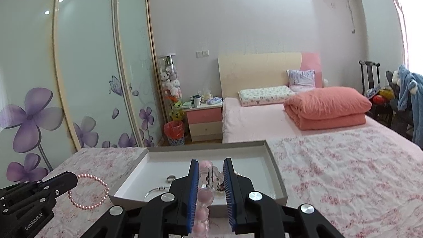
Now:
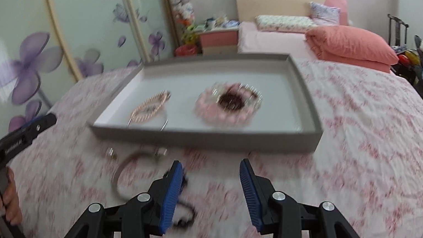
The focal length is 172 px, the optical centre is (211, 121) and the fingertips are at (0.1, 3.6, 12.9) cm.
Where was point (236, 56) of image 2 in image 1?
[222, 145]
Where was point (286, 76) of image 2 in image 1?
[263, 158]
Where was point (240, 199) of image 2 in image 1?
out of view
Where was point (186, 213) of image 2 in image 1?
out of view
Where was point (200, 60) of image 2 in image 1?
[194, 148]
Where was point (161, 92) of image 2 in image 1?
[167, 175]
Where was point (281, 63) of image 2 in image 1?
[260, 148]
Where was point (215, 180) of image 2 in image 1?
[218, 236]
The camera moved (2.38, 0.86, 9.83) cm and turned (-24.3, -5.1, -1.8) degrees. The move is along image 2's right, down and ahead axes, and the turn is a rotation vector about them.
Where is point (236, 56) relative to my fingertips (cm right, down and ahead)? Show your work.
Match in image 1: (222, 145)
Lens distortion: too large to triangulate
Depth by eye ≈ 32.1 cm
Right of the camera ≈ 4.9 cm
Down from the camera ≈ -12.7 cm
From the fingertips = (right, down, depth) - fingertips = (4.9, -12.7, 32.1) - (0.1, 3.6, 12.9) = (4.8, -16.3, 19.2) cm
Would closing now pinch that exact spot? no
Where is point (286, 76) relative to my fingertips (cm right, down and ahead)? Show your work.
Match in image 1: (263, 158)
Lens distortion: too large to triangulate
Depth by eye ≈ 28.9 cm
Right of the camera ≈ 13.8 cm
Down from the camera ≈ -8.2 cm
From the fingertips = (right, down, depth) - fingertips = (13.8, -8.2, 28.9) - (0.1, 3.6, 12.9) = (13.7, -11.8, 16.0) cm
Would closing now pinch that exact spot? no
